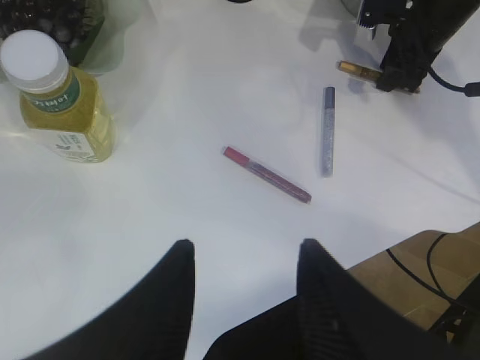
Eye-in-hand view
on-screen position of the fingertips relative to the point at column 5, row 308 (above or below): Above.
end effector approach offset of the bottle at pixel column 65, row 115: 0.20 m.
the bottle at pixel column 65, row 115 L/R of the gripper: Left.
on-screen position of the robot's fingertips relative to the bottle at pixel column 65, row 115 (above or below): Below.
